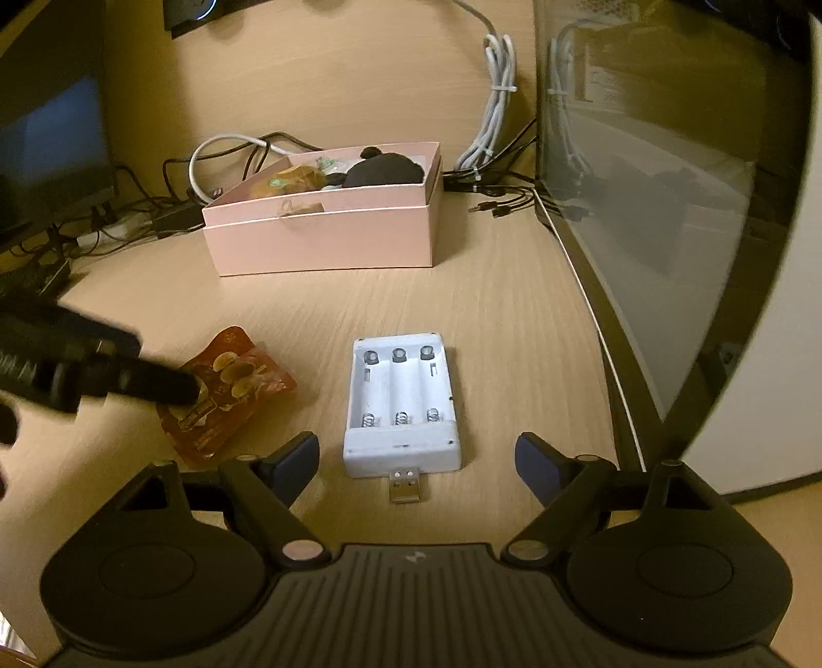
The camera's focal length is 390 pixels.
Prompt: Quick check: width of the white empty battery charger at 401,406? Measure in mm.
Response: Approx. 49 mm.

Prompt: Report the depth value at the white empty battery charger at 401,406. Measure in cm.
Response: Approx. 18.0 cm.

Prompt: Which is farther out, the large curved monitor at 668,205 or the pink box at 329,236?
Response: The pink box.

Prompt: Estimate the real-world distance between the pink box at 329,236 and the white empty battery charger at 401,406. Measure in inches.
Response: Approx. 6.6 in.

